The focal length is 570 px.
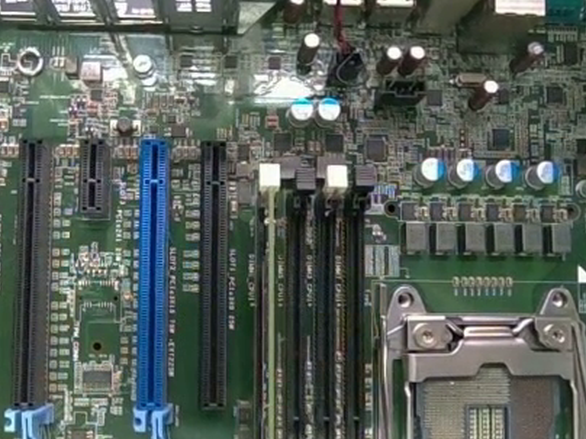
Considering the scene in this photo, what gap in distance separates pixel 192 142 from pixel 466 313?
0.11 metres

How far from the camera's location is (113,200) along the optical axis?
0.20 metres

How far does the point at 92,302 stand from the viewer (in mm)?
190

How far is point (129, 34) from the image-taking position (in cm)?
20.7

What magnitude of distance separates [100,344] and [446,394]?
0.395ft

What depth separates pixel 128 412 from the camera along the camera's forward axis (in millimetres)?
186

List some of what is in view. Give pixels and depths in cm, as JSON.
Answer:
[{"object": "ram", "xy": [270, 339], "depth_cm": 19.1}, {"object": "empty CPU socket", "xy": [490, 428], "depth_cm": 19.8}]

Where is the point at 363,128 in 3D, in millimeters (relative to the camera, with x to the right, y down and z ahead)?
(25, -32, 212)

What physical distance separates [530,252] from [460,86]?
0.07 meters

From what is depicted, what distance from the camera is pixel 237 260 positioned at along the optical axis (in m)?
0.20

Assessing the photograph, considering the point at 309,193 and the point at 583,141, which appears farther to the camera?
the point at 583,141

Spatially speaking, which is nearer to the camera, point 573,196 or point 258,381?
point 258,381

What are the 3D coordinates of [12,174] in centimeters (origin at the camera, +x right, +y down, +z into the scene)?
(-9.8, -1.6, 19.4)

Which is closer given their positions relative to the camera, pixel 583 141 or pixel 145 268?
pixel 145 268

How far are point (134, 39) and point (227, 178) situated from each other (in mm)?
61

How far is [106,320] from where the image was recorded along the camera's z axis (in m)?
0.19

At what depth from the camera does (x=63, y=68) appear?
20.2 cm

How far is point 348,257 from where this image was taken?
0.663 ft
